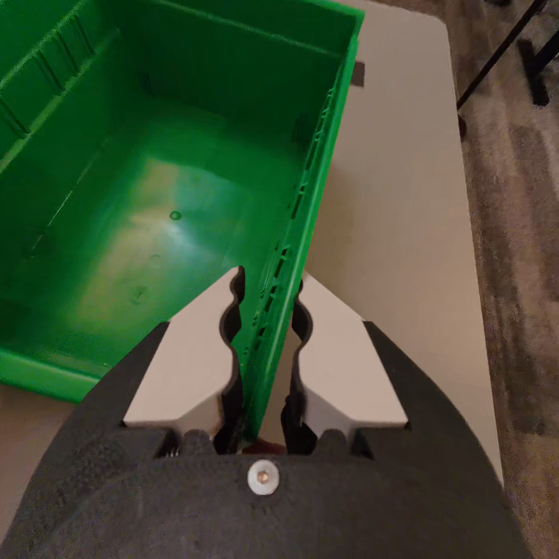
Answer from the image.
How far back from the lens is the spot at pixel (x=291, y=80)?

~23.6 centimeters

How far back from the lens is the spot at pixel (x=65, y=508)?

~4.4 centimeters

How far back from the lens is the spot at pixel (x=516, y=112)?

~155.0 centimeters

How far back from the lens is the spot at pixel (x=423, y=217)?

~27.3 centimeters

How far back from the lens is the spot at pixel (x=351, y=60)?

~18.3 centimeters

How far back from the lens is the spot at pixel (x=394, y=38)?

~39.0 centimeters

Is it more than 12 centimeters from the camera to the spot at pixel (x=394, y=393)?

No

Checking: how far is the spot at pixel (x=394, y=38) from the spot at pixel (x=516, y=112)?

~170.4 centimeters

